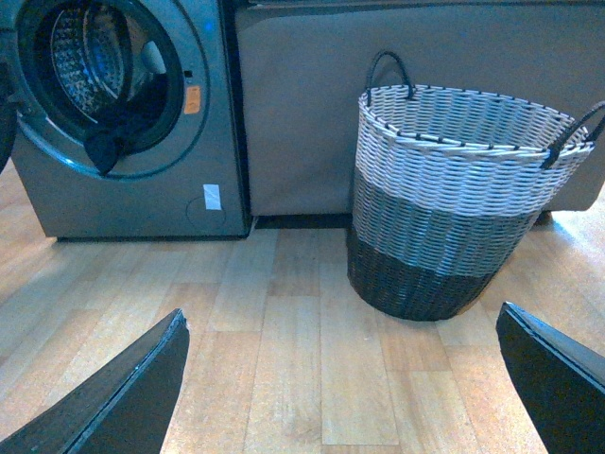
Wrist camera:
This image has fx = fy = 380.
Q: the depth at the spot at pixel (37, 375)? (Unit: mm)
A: 729
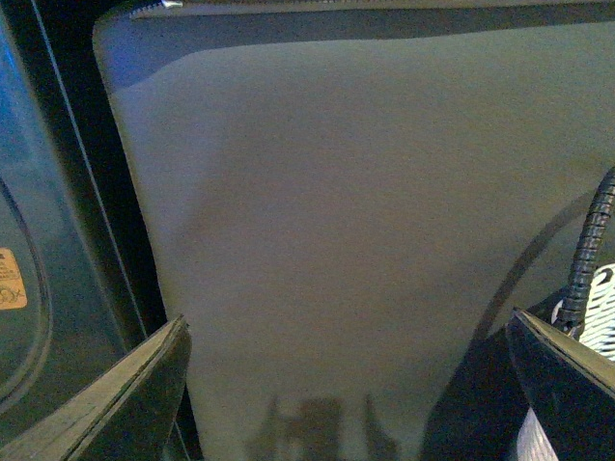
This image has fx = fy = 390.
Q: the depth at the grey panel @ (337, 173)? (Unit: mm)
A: 259
